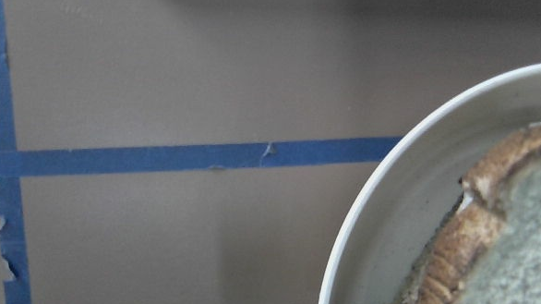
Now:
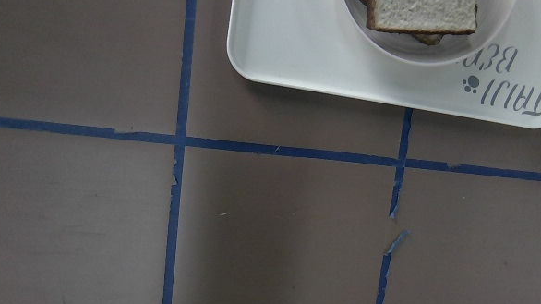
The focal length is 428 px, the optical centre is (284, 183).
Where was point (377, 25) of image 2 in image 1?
out of view
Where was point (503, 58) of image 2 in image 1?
out of view
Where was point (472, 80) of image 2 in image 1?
out of view
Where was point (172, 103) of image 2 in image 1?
out of view
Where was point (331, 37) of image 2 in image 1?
out of view
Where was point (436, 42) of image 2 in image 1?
out of view
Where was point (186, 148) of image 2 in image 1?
[23, 182]
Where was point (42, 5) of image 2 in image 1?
out of view
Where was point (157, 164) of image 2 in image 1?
out of view
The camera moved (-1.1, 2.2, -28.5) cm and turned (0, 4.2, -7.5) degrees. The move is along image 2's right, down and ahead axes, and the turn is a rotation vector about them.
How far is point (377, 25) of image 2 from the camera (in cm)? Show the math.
Match in image 1: out of view, so can't triangulate
Depth by eye ~ 42.3 cm
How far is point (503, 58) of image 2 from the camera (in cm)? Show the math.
Match in image 1: out of view, so can't triangulate
Depth by eye ~ 47.8 cm
